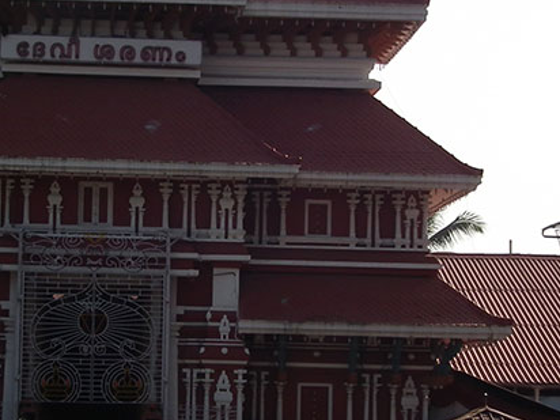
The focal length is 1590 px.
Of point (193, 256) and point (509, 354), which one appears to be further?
point (509, 354)

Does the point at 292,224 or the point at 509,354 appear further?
the point at 509,354

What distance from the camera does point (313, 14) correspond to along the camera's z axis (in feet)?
95.8

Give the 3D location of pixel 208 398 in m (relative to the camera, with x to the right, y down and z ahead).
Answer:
(-1.19, 3.14, 26.48)

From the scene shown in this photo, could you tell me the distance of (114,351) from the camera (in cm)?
2617

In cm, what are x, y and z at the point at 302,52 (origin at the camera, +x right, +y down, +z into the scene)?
(42, -297, 3018)

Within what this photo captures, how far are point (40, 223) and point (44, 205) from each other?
32cm

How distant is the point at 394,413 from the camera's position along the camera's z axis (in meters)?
27.8

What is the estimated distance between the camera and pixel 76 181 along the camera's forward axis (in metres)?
26.8

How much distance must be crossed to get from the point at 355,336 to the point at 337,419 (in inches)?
65.2

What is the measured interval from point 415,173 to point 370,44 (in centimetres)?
351

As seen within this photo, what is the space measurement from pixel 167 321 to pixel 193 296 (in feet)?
2.20

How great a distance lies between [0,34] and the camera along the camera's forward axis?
94.1ft

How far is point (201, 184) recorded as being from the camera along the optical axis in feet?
88.3

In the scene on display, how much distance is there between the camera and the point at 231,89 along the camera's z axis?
2993cm

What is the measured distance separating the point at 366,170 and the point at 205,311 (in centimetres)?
379

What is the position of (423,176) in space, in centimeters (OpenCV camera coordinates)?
(247, -59, 2778)

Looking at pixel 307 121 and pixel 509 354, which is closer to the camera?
pixel 307 121

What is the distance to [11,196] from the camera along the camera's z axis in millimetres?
26643

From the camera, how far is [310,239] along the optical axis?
28.4 m

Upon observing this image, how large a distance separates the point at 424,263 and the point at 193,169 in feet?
15.8
